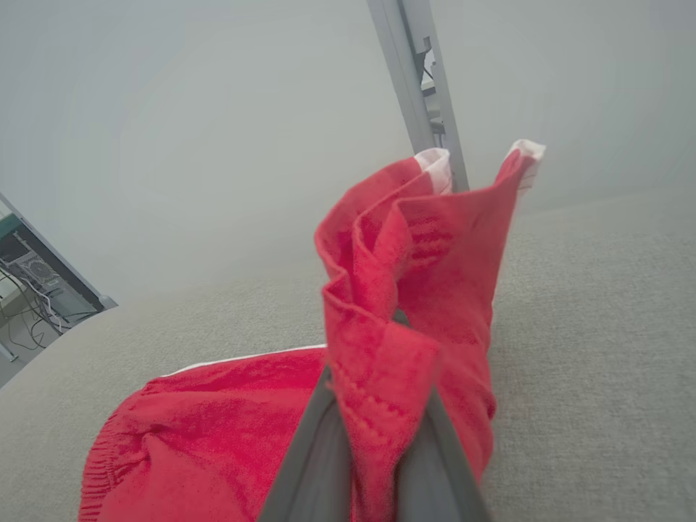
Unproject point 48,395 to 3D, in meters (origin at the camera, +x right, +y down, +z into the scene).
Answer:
(-0.325, 0.146, 0.387)

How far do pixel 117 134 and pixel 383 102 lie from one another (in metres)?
0.52

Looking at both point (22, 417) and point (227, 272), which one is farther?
point (227, 272)

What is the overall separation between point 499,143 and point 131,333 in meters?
0.57

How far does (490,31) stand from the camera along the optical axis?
1.563 ft

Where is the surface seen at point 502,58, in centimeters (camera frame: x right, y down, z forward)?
(20.9, -27.4, 48.9)

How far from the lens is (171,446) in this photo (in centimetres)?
17.1

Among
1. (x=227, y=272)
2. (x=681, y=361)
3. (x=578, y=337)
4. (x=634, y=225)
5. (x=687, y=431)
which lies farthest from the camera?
(x=227, y=272)

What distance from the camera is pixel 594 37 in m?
0.44

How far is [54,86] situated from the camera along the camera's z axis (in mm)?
685

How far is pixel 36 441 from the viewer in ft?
1.04

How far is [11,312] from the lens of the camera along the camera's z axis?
54.26 inches

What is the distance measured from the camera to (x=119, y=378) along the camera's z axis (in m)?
0.35

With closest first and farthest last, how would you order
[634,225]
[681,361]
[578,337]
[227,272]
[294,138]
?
[681,361] < [578,337] < [634,225] < [294,138] < [227,272]

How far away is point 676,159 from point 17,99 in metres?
1.14

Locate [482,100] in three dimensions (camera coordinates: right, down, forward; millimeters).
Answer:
(196, -233, 526)

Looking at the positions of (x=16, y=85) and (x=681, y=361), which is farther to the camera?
(x=16, y=85)

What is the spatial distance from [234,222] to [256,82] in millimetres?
289

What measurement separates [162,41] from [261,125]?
0.609ft

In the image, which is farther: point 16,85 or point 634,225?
point 16,85

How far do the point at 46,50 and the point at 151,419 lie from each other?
2.515ft

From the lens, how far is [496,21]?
467 mm

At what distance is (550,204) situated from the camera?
57.9 cm
